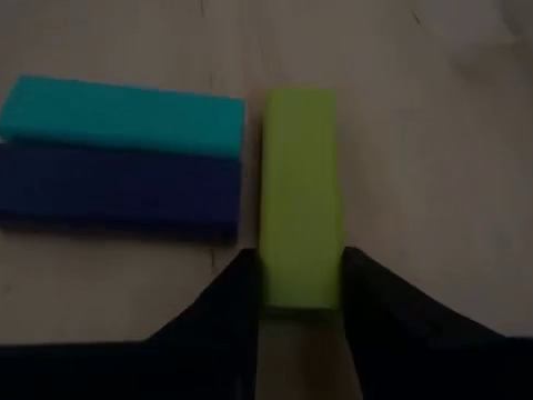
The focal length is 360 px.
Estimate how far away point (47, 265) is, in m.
0.104
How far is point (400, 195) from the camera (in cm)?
12.5
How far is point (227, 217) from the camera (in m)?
0.100
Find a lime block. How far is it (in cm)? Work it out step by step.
Position in the image: (299, 195)
Opposite edges: (260, 198), (340, 198)
Size in pixels = 340 - 260 = 80 px
Actual size ~ 2.4 cm
Distance = focal length * actual size / size in pixels = 360 * 2.4 / 80 = 10.8 cm
